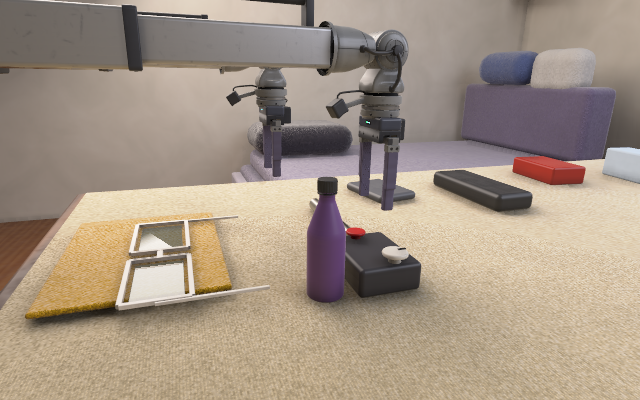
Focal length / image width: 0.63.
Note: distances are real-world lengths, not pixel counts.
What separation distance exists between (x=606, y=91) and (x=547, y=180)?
1.91 meters

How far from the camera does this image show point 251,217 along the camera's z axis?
1001 mm

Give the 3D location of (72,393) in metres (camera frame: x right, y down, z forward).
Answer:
(-0.269, 0.210, 0.444)

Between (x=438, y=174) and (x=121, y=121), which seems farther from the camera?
(x=121, y=121)

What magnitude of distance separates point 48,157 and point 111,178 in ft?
1.42

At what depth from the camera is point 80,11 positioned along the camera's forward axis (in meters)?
0.45

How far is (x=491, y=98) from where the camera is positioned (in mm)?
3533

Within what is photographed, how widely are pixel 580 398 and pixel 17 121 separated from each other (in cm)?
347.1

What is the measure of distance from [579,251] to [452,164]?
202.0 centimetres

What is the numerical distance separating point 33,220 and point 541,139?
384.8 centimetres

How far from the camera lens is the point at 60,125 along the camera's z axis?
293.6 centimetres

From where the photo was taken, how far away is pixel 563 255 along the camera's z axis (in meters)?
0.81

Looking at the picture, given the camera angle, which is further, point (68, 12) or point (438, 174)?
point (438, 174)

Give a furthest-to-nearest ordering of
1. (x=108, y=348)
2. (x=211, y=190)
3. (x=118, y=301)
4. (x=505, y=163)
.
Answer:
(x=505, y=163)
(x=211, y=190)
(x=118, y=301)
(x=108, y=348)

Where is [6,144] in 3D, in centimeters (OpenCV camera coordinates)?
(-219.5, -38.9, 286.3)

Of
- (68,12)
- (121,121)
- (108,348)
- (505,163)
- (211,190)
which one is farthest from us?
(121,121)

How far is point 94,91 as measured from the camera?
115.96 inches

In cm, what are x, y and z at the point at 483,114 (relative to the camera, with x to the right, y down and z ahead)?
(145.6, -76.1, 364.1)

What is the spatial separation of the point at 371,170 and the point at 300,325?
2060 millimetres

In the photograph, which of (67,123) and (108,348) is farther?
(67,123)

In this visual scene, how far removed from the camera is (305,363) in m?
0.50

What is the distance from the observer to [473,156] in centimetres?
308.9

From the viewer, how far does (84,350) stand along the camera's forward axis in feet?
1.68
